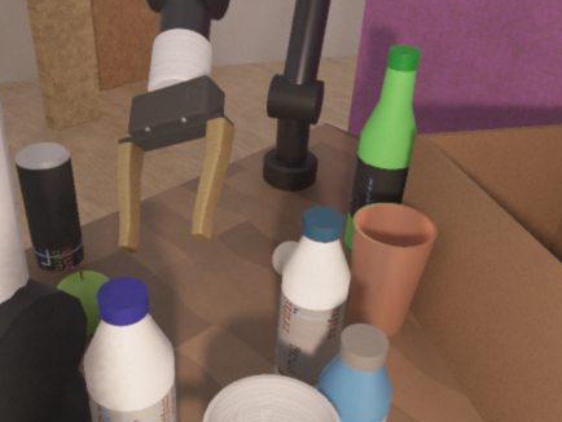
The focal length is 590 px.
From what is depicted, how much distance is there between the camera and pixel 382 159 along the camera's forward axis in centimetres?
62.7

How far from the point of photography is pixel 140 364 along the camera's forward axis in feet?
1.148

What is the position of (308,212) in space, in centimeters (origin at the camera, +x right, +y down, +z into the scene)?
(2.0, 0.2, 44.8)

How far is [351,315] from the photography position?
591 millimetres

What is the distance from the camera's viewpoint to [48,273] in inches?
24.60

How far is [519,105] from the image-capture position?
0.861 m

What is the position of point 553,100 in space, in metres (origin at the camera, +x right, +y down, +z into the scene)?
(0.364, -0.148, 0.828)

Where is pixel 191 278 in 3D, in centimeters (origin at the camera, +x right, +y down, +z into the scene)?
(-9.8, 7.4, 63.5)

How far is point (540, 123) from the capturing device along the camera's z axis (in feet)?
2.792

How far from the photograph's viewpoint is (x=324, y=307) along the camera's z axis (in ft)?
1.500

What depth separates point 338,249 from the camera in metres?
0.450

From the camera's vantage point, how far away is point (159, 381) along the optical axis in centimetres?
36.0
